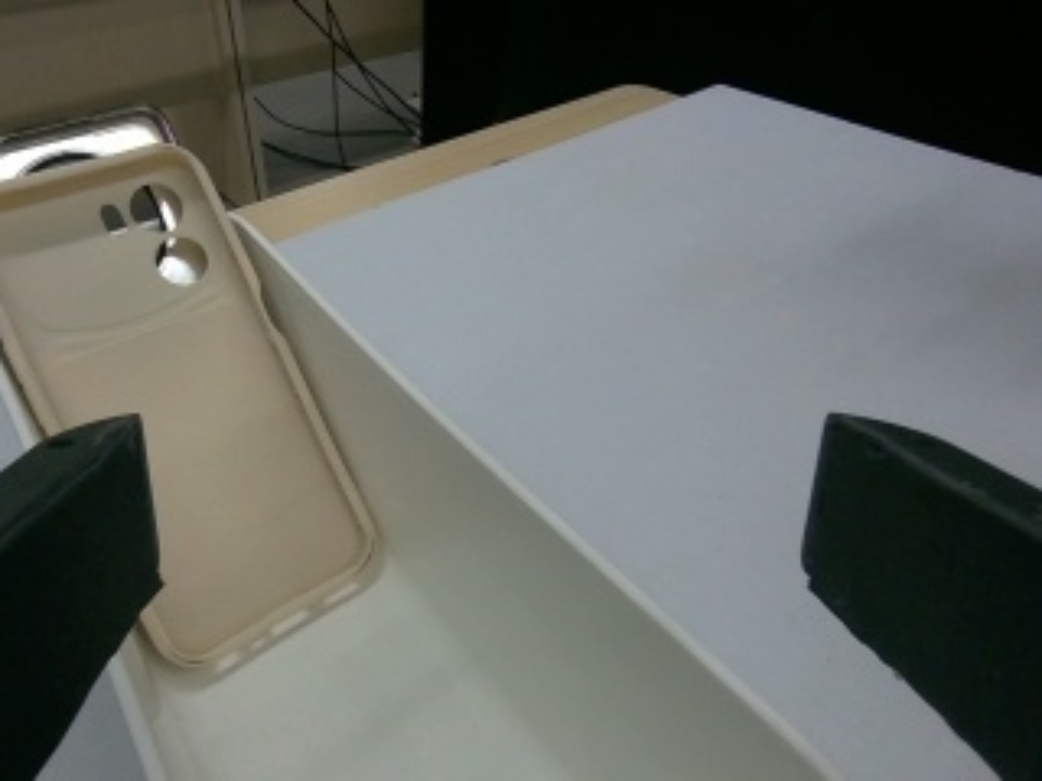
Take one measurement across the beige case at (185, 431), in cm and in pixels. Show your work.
Physical size ≈ 16.7 cm
Edges: (60, 170), (278, 625)
Size in the image = √((278 − 60)² + (625 − 170)²) = 505 px
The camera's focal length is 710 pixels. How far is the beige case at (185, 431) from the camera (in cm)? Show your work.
Distance = focal length × physical size / size in the image = 710 × 16.7 / 505 = 23.5 cm
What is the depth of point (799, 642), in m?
0.24
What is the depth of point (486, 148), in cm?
60.3
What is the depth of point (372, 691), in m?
0.23
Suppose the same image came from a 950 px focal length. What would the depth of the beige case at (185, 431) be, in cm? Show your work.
Distance = focal length × physical size / size in the image = 950 × 16.7 / 505 = 31.4 cm
